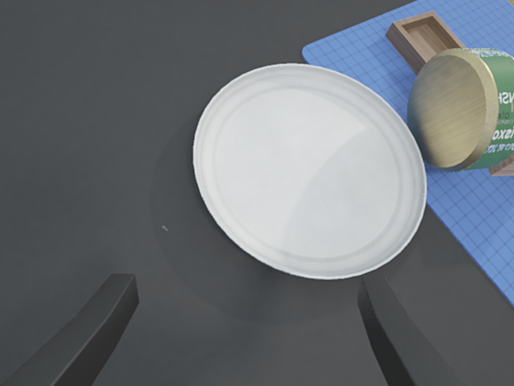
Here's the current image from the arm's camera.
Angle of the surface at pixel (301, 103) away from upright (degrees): 90°
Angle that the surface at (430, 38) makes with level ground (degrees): 0°
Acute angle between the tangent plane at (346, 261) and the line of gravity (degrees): 69°
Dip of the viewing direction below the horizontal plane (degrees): 64°
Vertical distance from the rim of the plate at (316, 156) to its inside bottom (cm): 1 cm
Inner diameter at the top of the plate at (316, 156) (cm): 16 cm
